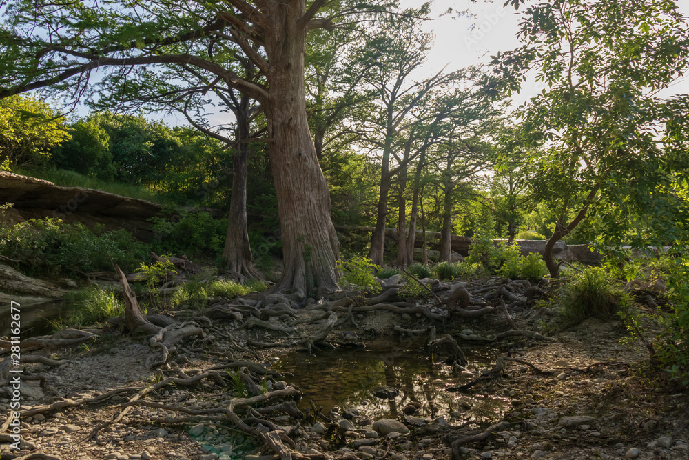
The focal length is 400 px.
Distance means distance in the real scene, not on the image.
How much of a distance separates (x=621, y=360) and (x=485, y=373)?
1548 mm

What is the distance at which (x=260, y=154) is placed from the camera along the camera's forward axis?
62.5ft

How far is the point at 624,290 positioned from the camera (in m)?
5.36

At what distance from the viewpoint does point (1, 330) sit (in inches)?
292

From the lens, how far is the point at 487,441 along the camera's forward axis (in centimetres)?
323

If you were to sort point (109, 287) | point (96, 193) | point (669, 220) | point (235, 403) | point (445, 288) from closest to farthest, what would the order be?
point (669, 220)
point (235, 403)
point (445, 288)
point (109, 287)
point (96, 193)

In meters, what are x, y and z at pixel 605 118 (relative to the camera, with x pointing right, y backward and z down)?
(2.43, -3.71, -1.03)

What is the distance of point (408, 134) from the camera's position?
16.8 metres

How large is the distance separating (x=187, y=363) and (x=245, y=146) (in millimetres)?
11980

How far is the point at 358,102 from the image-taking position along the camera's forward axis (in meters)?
16.6

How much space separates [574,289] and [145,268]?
23.4 ft

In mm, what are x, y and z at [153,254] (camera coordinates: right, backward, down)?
(-4611, -9672, 600)

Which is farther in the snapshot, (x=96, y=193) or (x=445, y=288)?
(x=96, y=193)

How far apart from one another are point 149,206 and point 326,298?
44.5 ft

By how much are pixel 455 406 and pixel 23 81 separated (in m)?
9.40

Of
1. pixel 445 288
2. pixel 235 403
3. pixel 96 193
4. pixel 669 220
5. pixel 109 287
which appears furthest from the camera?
pixel 96 193

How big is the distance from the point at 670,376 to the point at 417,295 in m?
5.44

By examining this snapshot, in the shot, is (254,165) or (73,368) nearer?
(73,368)

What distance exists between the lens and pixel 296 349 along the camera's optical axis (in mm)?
6434

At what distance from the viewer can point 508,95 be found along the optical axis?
182 inches

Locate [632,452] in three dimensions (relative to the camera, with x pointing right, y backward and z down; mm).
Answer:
(1884, -2617, 1457)

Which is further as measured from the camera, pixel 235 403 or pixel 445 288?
pixel 445 288

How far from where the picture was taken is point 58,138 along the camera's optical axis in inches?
680
